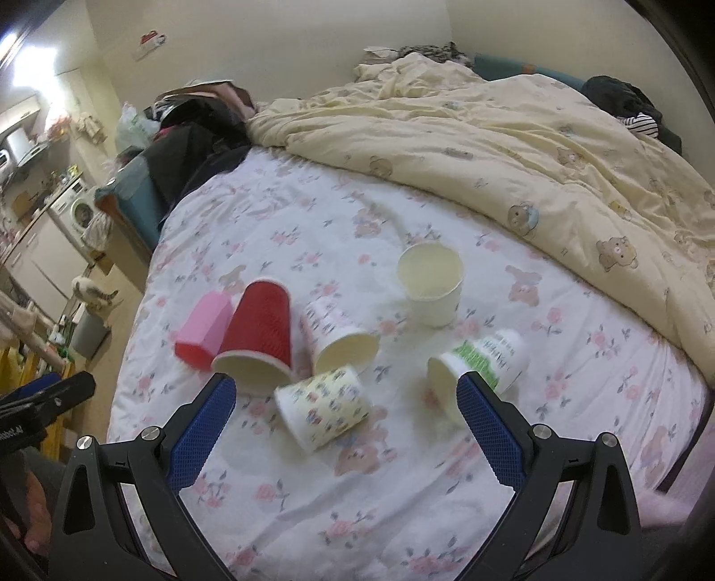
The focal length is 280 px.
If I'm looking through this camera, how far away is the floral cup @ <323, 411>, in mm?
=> 214 millimeters from the camera.
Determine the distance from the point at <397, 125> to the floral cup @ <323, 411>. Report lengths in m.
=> It comes to 0.568 meters.
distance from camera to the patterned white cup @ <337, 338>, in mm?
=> The depth is 247 millimeters.
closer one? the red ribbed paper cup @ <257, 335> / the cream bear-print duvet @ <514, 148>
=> That's the red ribbed paper cup.
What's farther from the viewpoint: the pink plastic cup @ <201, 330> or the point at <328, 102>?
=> The point at <328, 102> is further away.
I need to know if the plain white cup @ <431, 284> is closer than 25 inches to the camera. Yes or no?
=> yes
